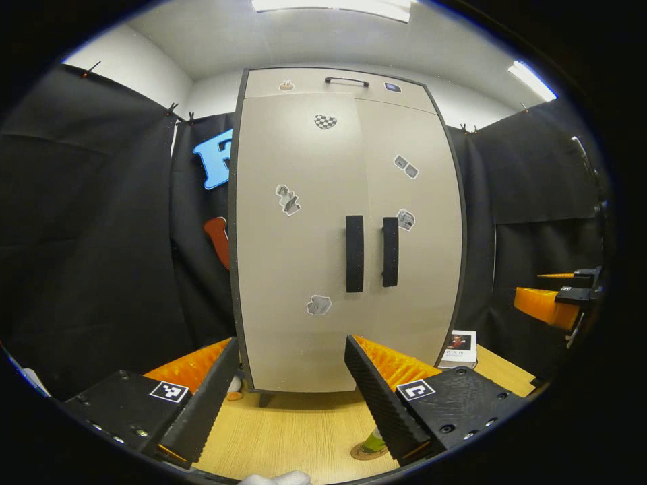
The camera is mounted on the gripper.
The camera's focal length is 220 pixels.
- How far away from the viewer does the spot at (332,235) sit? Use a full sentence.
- As far as I can tell, the spot at (332,235) is 30.4 centimeters from the camera.
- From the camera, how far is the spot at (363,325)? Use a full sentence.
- In camera coordinates, the spot at (363,325) has a depth of 31.3 centimeters.
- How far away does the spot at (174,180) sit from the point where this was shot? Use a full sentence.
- The distance between the lens and the spot at (174,180) is 82.8 centimeters.
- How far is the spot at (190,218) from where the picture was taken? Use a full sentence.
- Measured from the camera, the spot at (190,218) is 85.3 centimeters away.
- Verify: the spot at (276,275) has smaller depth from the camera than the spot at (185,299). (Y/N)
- Y
